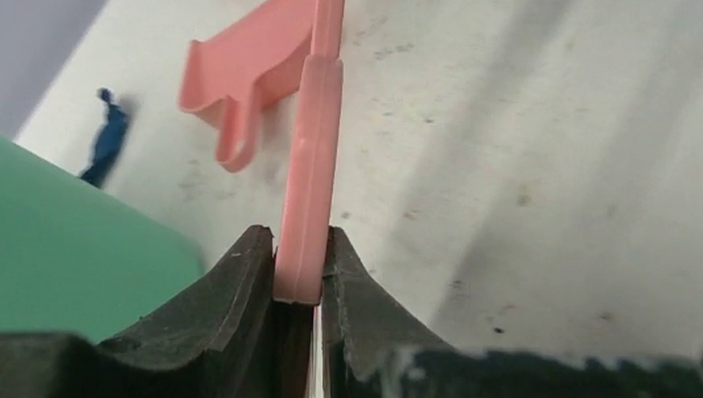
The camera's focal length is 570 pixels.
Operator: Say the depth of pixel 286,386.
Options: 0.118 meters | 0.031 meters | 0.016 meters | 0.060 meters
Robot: 0.118 meters
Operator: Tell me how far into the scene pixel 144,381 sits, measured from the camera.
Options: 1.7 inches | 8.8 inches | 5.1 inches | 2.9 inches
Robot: 1.7 inches
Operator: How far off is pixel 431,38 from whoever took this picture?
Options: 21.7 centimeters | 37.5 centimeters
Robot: 37.5 centimeters
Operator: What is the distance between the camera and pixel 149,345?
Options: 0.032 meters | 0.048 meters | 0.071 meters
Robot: 0.071 meters
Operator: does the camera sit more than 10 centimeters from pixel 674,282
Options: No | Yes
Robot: Yes
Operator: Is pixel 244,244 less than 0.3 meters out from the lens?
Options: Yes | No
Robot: Yes
